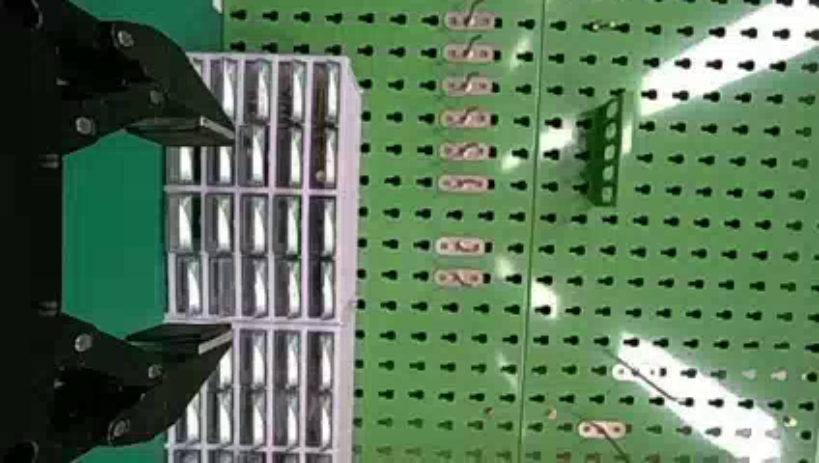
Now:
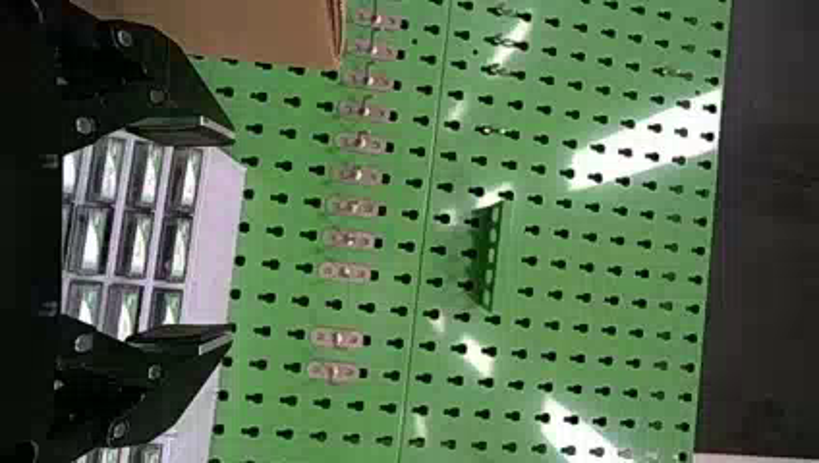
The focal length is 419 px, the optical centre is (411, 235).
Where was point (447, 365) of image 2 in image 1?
[566, 267]
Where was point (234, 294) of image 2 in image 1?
[362, 211]
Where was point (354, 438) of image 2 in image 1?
[482, 338]
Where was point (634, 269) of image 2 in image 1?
[760, 158]
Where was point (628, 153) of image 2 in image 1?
[753, 33]
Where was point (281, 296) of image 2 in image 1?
[404, 210]
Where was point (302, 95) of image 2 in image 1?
[407, 12]
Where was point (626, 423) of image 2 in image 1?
[753, 315]
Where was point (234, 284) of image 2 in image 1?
[361, 203]
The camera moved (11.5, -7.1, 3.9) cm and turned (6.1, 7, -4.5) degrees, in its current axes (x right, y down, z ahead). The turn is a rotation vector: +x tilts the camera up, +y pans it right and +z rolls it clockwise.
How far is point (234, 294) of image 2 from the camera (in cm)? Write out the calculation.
Same point in image 1: (362, 211)
Lens distortion: small
Without the rotation = (362, 211) rotated by (-6.1, -7, 4.5) degrees = (309, 250)
Shift in x = 309 - 234 = 75 px
Pixels from centre = 309 - 411 = -102 px
Depth = (focal length * move right - pixels from centre * move ahead) / shift = (419 * 11.5 - (-102) * 3.9) / 75 = (4818.5 - (-397.8)) / 75 = 5216.3 / 75 = 69.6 cm
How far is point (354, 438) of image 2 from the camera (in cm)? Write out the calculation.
Same point in image 1: (482, 338)
Lens distortion: small
Without the rotation = (482, 338) rotated by (-6.1, -7, 4.5) degrees = (421, 389)
Shift in x = 421 - 354 = 67 px
Pixels from centre = 421 - 411 = 10 px
Depth = (focal length * move right - pixels from centre * move ahead) / shift = (419 * 11.5 - 10 * 3.9) / 67 = (4818.5 - 39) / 67 = 4779.5 / 67 = 71.3 cm
